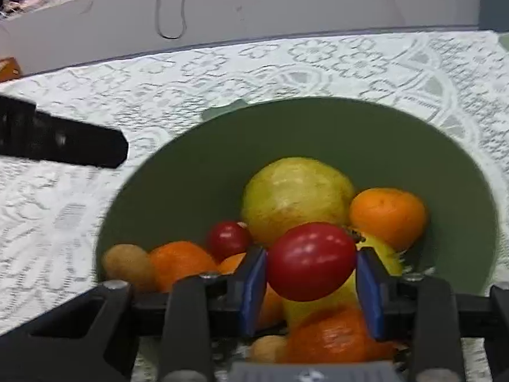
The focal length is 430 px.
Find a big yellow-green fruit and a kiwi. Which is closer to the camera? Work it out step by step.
Big yellow-green fruit: at (296, 196), depth: about 24.2 cm
Kiwi: at (126, 267), depth: about 18.4 cm
Compare the depths: 18.4 < 24.2
Answer: kiwi
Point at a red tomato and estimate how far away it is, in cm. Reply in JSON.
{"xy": [311, 267], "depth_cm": 13.9}
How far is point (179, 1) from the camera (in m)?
1.527
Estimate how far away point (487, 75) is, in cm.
43.7
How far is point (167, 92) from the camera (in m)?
0.484
